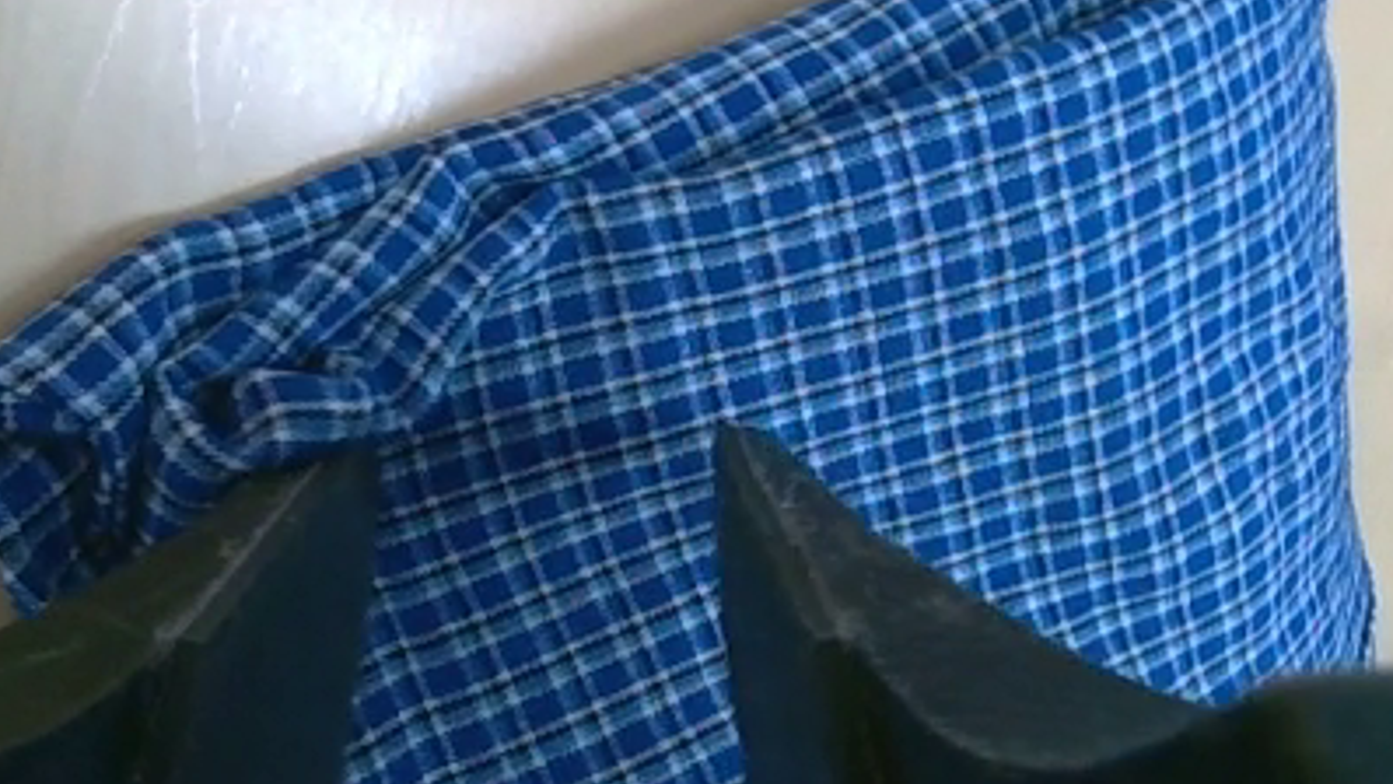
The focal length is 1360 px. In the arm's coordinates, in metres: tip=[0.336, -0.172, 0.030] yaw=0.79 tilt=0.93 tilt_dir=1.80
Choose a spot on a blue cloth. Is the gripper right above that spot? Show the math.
Blue cloth: pixel (985, 229)
Going straight down, the gripper lands at: (491, 403)
Error right in the image ≈ 0.065 m
Error up in the image ≈ 0.018 m
Image right, in the arm's axes = (cos(yaw), sin(yaw)) = (cos(0.79), sin(0.79)) = (0.704, 0.710)
Image up, in the arm's axes = (-sin(yaw), cos(yaw)) = (-0.710, 0.704)
Move = error right × image right + error up × image up = 0.065 × (0.704, 0.710) + 0.018 × (-0.710, 0.704) = (0.033, 0.059) m
Target = tip + move = (0.336, -0.172) + (0.033, 0.059) = (0.369, -0.113) m
Length of the move = √(0.033² + 0.059²) = 0.068 m
Lined up (within 0.02 m)? 0.068 ≥ 0.02, so no
